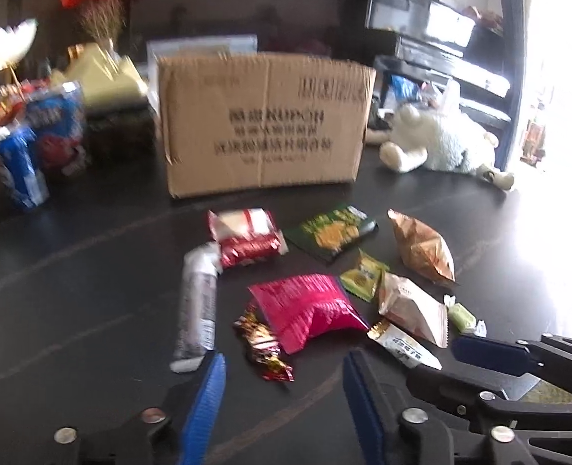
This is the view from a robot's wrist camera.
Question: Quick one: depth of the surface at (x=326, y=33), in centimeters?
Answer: 160.1 cm

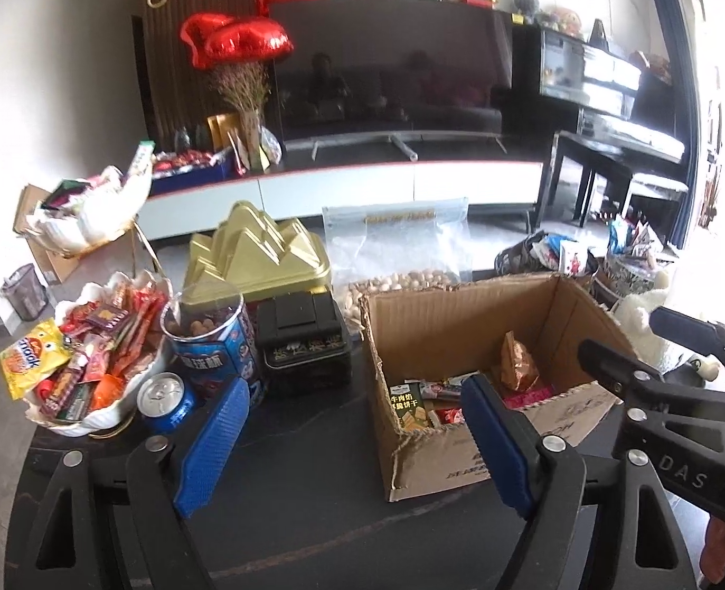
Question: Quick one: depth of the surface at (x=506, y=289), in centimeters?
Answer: 31.9 cm

